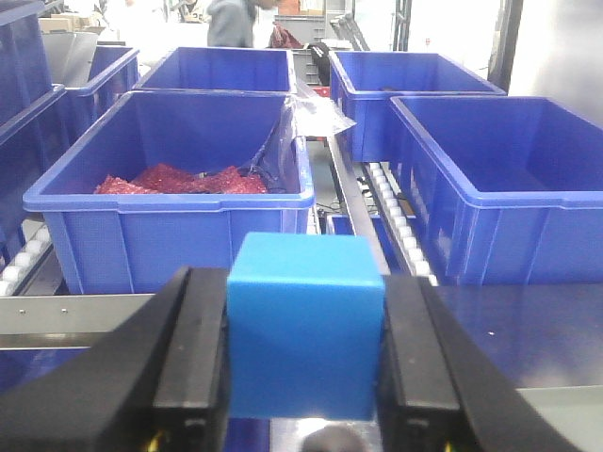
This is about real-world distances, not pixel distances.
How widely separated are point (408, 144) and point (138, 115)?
54.4 centimetres

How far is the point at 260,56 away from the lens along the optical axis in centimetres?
135.5

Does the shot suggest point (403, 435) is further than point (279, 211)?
No

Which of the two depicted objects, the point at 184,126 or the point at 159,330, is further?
the point at 184,126

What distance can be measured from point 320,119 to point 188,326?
2.404 feet

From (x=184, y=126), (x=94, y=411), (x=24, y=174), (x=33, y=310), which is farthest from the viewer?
(x=184, y=126)

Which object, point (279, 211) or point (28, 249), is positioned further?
point (28, 249)

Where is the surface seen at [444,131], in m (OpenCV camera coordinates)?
(0.333, -0.163, 1.013)

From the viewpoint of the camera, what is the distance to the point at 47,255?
77.7cm

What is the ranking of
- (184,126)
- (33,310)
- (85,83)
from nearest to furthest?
(33,310) < (184,126) < (85,83)

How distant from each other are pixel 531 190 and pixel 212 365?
1.030 meters

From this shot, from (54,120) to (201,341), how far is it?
956 millimetres

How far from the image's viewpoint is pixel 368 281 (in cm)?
9.7

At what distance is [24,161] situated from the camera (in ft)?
2.675

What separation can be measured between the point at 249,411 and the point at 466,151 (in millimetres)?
1026

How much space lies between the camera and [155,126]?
3.194ft

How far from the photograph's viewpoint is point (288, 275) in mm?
96

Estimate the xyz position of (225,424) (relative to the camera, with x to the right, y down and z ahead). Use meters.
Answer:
(-0.012, 0.042, 0.090)

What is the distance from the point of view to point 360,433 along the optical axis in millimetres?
441

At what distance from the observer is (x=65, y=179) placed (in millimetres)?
638

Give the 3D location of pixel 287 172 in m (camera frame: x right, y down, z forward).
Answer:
(-0.004, -0.056, 0.774)

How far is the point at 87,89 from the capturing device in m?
0.973

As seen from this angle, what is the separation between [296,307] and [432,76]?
1404mm
